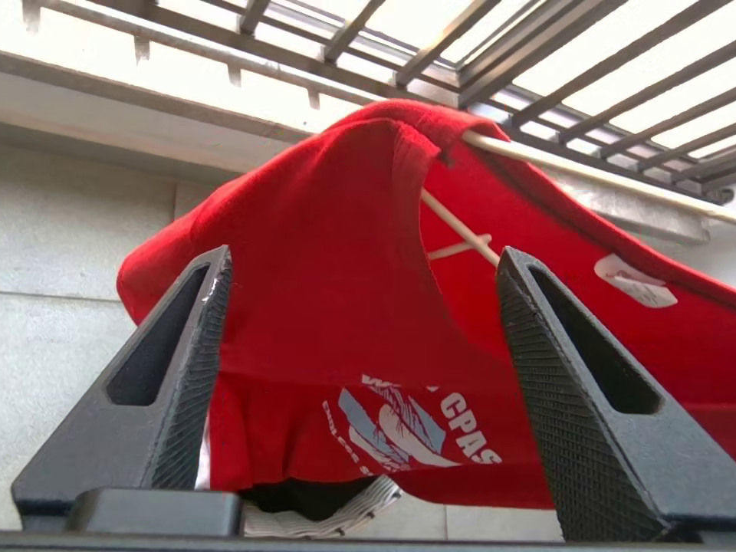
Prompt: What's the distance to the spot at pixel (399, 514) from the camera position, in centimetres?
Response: 103.5

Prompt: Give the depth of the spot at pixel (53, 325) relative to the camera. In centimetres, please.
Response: 74.6

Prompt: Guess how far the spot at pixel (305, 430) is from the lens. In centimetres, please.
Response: 51.3

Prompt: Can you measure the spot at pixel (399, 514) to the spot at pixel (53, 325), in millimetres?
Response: 759

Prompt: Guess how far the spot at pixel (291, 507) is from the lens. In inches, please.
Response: 23.7

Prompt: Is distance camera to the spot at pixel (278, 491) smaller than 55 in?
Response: yep

